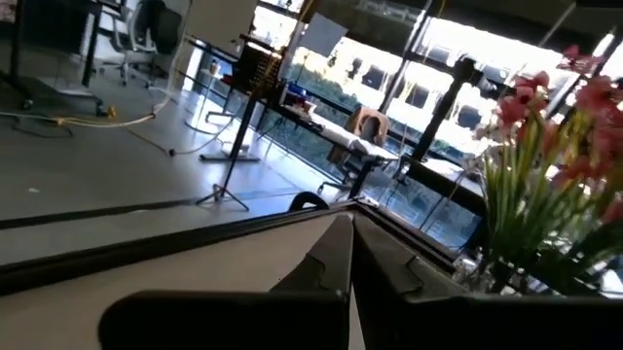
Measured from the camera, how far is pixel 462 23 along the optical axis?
304.3cm

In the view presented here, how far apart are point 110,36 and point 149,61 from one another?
53.2 cm

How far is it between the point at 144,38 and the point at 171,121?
4.898 ft

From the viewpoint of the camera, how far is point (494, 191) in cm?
34.7

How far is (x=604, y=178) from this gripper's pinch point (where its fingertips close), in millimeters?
246

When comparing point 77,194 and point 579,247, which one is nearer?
point 579,247

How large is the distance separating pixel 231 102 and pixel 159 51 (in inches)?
50.22

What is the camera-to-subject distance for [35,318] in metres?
0.26

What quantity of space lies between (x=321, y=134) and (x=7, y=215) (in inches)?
66.17

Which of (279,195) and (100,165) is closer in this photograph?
(100,165)

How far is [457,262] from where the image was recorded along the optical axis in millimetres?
748

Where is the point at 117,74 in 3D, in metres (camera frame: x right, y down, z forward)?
(-2.569, -1.356, 4.069)

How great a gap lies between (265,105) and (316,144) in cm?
138.6

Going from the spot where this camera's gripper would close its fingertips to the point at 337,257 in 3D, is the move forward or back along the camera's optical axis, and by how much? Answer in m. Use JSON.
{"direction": "back", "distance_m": 0.035}

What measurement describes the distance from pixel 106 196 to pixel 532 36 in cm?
355.3

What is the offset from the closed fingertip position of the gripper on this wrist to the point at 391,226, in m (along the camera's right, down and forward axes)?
(0.188, 0.103, 0.698)

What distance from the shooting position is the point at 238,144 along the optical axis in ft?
9.79

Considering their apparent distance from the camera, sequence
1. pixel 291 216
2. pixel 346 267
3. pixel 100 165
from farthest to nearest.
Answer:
pixel 100 165
pixel 291 216
pixel 346 267

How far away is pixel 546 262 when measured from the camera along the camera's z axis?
0.29m

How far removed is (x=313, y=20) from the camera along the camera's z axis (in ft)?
10.88

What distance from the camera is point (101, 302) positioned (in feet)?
0.97

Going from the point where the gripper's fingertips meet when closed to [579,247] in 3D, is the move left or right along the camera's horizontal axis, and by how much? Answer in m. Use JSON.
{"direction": "right", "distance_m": 0.213}

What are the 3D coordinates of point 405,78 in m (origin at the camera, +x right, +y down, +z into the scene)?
(0.977, -1.077, 3.381)

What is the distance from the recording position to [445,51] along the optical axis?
3.16 metres

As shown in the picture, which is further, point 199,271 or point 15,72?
point 15,72

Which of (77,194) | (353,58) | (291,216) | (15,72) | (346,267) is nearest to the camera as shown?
(346,267)

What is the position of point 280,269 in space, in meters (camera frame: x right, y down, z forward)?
(-0.050, 0.137, 0.470)
